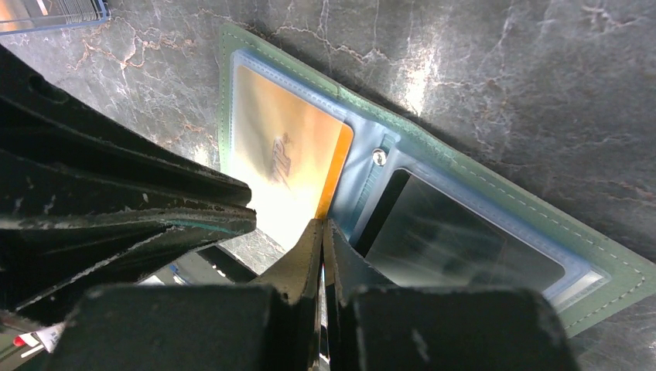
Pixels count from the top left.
Would moving the gripper 4.2 cm in its pointing direction leave it still before the orange credit card? Write 1 for yes and 0 for no.
0

Which direction, left or right, aligns the end effector with the orange credit card?
left

Are my fingertips within 20 cm of the card holder at pixel <597, 278>? Write 1 for yes and 0 for no.
1

